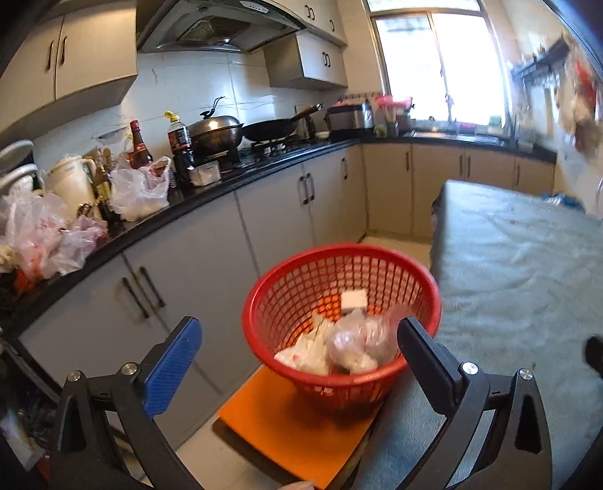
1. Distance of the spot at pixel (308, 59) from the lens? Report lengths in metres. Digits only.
1.194
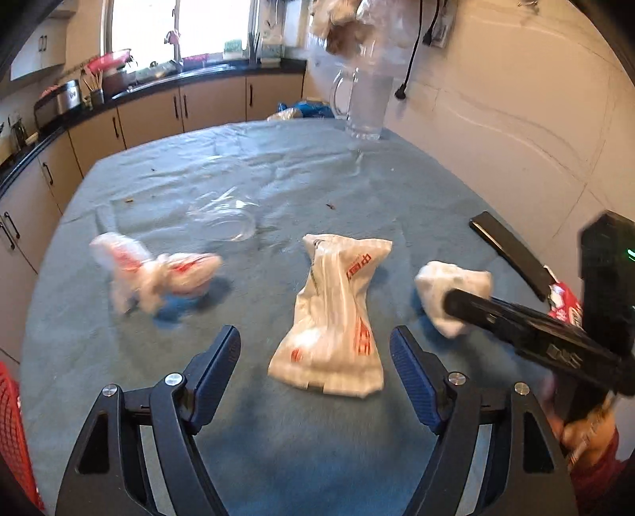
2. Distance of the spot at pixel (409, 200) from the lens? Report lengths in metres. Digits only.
0.311
